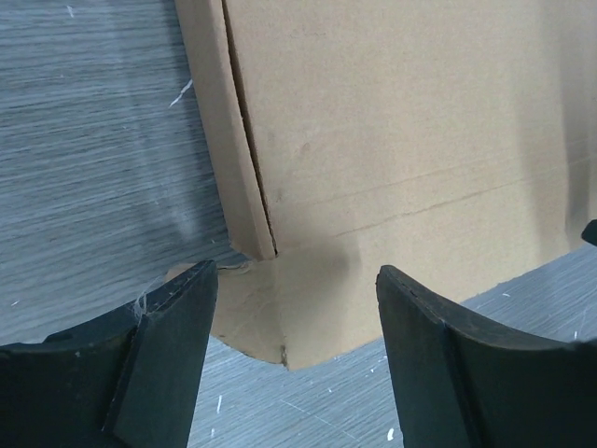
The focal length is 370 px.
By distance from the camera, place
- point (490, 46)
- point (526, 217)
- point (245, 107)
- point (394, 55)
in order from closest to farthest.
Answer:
1. point (245, 107)
2. point (394, 55)
3. point (490, 46)
4. point (526, 217)

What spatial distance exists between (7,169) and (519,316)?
0.38m

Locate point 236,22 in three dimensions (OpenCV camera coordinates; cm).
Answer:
(-2.3, -7.3, 13.1)

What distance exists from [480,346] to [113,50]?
19.0cm

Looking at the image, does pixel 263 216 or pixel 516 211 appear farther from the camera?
pixel 516 211

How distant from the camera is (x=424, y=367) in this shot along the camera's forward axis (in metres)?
0.09

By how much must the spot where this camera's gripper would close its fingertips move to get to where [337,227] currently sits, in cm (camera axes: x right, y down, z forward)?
(1.9, -1.6, 0.9)

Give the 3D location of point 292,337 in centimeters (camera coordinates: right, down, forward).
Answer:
(-0.3, 4.8, 15.8)

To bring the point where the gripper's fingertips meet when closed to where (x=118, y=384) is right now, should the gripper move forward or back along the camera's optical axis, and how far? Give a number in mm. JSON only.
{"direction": "back", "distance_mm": 79}

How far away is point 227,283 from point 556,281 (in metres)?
0.33

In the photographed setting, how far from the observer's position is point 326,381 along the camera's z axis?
23.9cm

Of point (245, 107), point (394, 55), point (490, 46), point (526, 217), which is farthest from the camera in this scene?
point (526, 217)

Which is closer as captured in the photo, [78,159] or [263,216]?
[263,216]

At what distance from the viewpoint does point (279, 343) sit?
15.9cm

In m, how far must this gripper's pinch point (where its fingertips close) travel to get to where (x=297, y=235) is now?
0.01

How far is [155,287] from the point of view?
0.19 metres

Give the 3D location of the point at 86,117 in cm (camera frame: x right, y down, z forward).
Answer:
(-9.9, -5.0, 16.8)

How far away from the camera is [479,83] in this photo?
0.19 meters

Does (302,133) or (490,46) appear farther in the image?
(490,46)

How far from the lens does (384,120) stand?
0.16m

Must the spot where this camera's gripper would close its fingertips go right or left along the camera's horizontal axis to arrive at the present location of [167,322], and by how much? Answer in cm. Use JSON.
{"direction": "left", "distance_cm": 3.2}

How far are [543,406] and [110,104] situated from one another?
191mm

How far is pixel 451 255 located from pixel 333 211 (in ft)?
0.25

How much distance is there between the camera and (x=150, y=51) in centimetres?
17.7

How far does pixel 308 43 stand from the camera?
0.476ft

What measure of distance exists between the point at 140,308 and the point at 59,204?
0.339ft

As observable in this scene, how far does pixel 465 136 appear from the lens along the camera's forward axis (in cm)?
18.5
